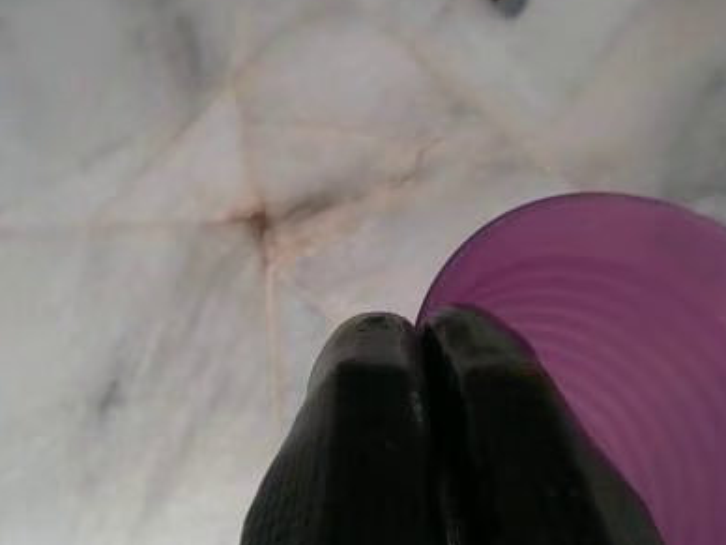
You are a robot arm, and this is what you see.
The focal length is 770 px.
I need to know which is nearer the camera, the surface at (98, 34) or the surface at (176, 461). That's the surface at (176, 461).
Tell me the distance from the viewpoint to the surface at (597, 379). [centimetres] The depth is 15.6 centimetres.
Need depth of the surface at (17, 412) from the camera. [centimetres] That's 74.4 centimetres.
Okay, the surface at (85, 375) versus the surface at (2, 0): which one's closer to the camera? I'd say the surface at (85, 375).
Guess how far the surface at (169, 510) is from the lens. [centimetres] Roughly 69.3 centimetres.
